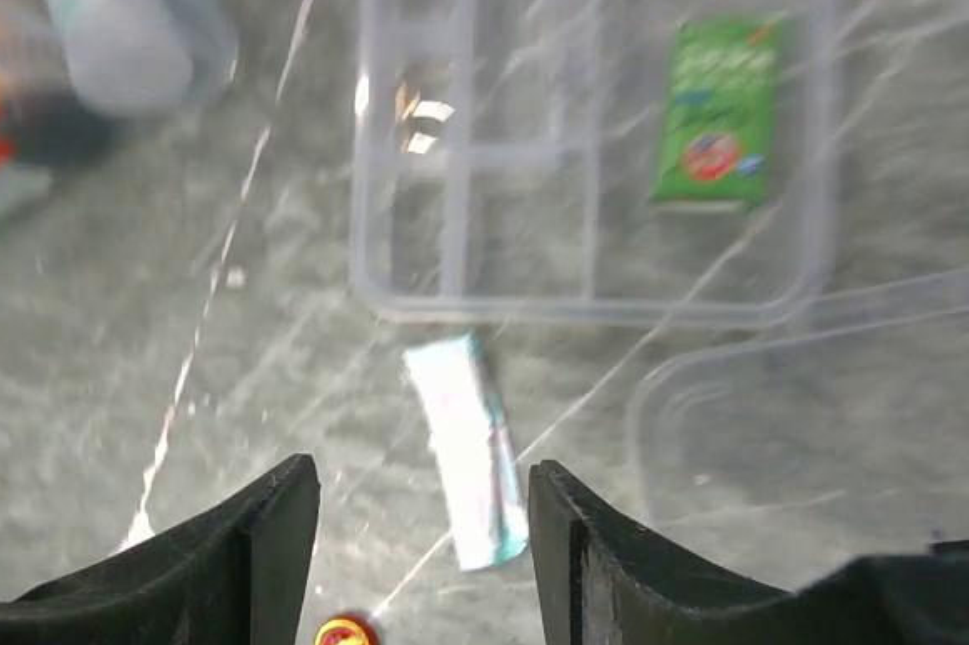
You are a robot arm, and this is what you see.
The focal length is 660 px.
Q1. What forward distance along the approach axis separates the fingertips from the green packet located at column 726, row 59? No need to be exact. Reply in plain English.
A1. It's 13cm.

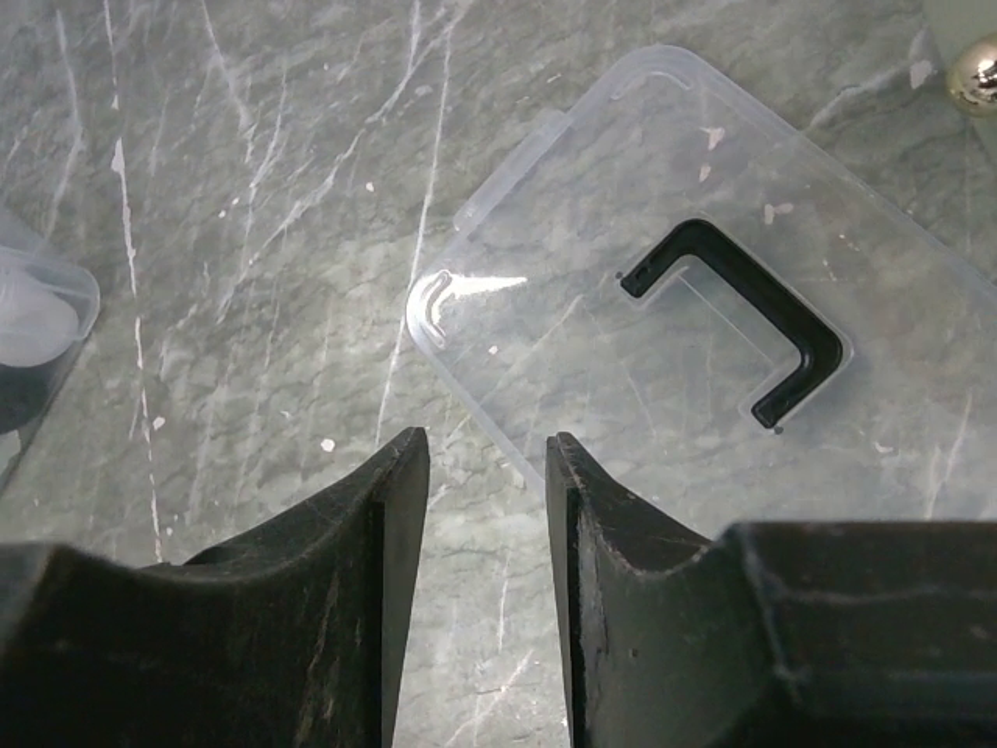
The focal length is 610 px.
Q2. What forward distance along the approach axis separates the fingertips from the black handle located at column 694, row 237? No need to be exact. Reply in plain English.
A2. It's 11cm.

